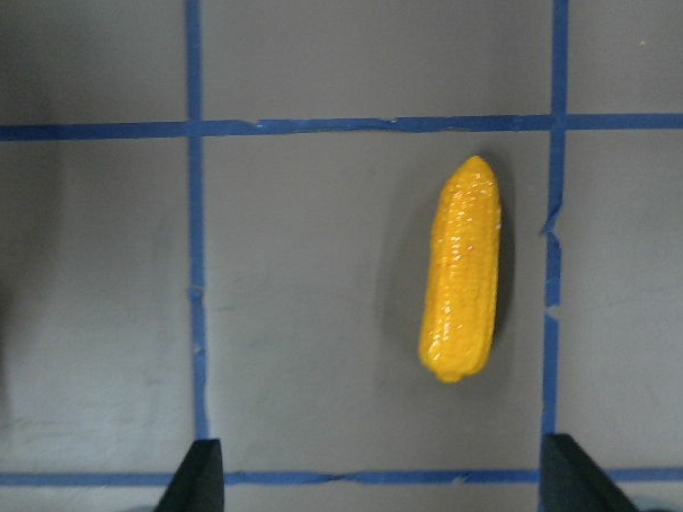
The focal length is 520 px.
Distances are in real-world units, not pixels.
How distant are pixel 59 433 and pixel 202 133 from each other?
0.228m

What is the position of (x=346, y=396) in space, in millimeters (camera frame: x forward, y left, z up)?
(353, -3, -95)

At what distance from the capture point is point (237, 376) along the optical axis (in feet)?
1.158

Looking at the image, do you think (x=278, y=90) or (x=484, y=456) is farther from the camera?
(x=484, y=456)

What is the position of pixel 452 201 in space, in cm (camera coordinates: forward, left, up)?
(31.2, -6.6, 3.3)

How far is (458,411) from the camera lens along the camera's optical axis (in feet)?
1.157

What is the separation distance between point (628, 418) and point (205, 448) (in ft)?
1.050

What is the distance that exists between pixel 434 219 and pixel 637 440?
20.6 cm

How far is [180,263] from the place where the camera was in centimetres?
34.6

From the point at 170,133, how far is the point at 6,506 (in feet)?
0.940

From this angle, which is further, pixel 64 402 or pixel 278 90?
pixel 64 402

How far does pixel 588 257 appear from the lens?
341 millimetres

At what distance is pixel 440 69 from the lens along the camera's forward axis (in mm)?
330

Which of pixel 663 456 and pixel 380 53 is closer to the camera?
pixel 380 53

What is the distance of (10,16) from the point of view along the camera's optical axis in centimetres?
33.2

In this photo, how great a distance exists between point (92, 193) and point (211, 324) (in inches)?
4.55

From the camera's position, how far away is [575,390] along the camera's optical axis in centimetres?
35.0

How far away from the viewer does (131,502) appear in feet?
1.190

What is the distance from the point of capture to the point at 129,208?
1.125 feet

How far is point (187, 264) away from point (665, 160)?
1.043 ft

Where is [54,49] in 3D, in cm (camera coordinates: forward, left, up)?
(33.4, 18.4, 13.3)
